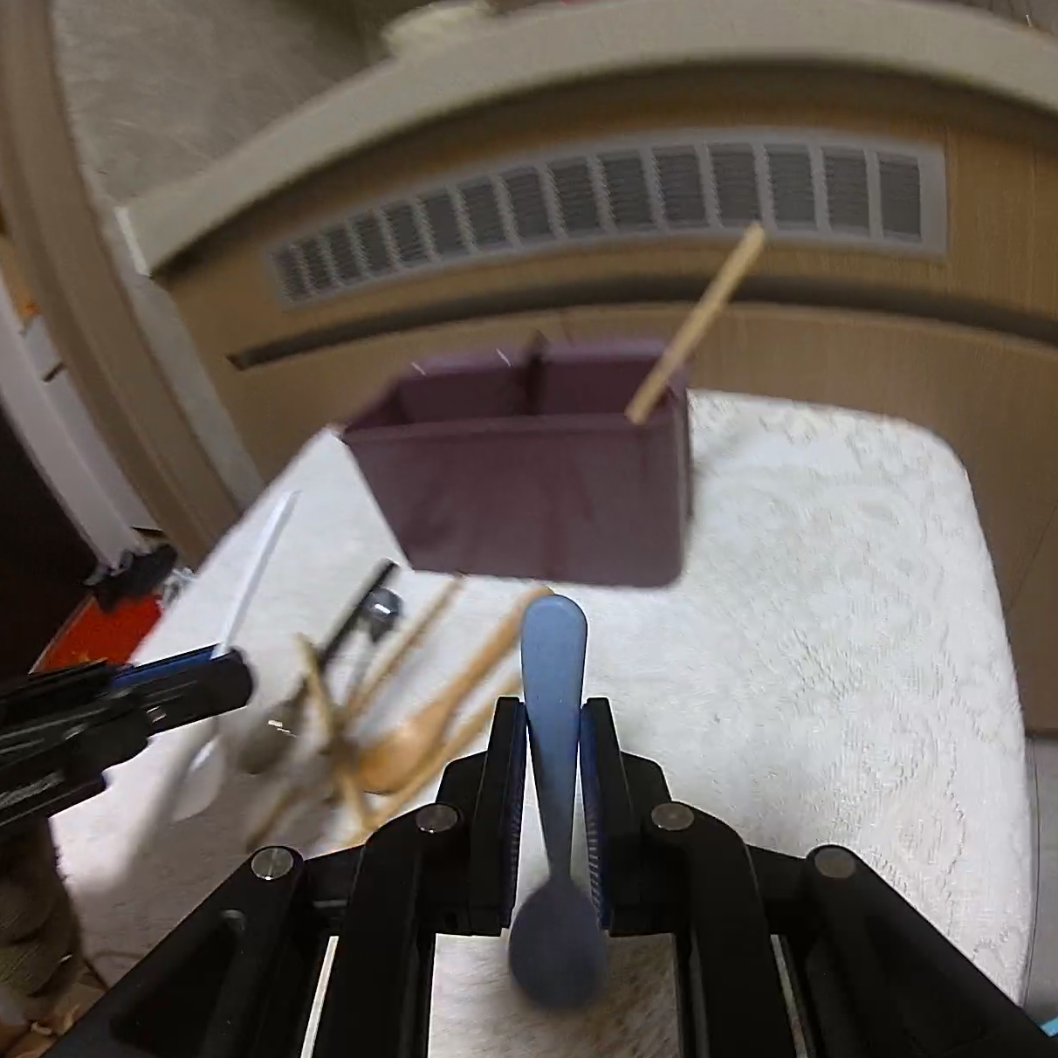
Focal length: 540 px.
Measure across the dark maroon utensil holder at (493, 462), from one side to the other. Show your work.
Actual size: about 12.7 cm
Edge pixels: (517, 357), (517, 576)
Apparent size = 576 - 357 = 219 px
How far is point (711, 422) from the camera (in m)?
0.374
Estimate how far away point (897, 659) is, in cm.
21.8
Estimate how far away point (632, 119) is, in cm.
25.7
